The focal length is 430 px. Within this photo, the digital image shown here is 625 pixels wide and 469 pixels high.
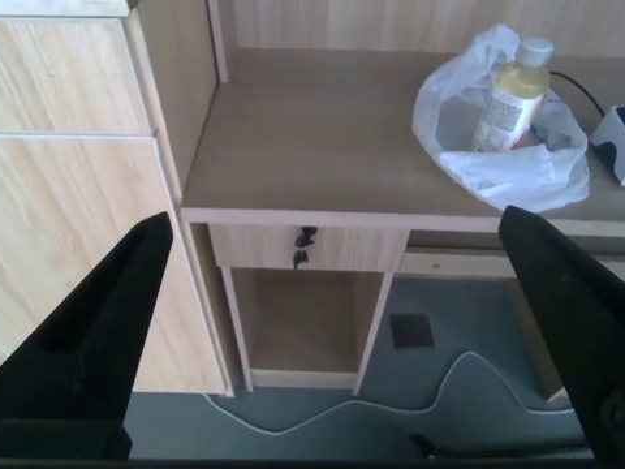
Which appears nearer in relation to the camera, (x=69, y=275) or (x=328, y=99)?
(x=69, y=275)

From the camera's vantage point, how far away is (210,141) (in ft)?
2.154

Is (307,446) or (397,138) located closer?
(397,138)

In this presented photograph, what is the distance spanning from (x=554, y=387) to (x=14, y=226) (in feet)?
3.942

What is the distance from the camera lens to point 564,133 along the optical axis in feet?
2.095

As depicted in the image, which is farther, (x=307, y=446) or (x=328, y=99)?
(x=307, y=446)

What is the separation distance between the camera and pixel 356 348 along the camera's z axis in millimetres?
1044

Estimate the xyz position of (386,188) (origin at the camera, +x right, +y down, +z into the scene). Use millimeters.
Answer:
(104, -64, 608)

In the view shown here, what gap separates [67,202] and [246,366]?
566 millimetres

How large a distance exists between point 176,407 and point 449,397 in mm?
695

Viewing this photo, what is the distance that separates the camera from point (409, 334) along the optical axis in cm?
119.0

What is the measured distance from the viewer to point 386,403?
3.517 feet

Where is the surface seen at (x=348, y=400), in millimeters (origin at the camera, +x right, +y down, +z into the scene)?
(91, 424, 1072)

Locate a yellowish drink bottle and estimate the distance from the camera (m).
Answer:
[505, 97], 0.563 m

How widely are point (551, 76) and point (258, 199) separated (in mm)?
640

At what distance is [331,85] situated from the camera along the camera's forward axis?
77.3 cm

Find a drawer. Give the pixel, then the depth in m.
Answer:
[302,248], 0.604 m

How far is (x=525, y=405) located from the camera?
42.92 inches

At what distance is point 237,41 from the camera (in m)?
0.840
